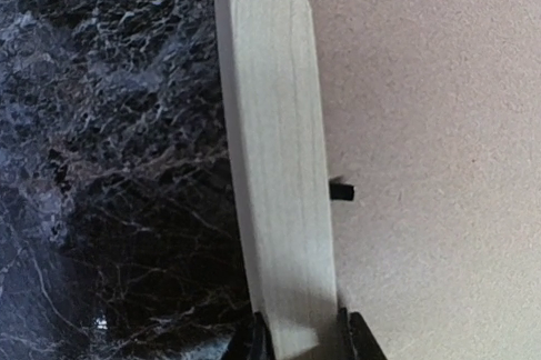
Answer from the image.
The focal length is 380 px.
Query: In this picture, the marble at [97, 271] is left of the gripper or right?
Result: left
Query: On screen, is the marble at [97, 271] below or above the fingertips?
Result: above
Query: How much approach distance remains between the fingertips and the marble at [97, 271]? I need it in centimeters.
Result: approx. 0.5 cm
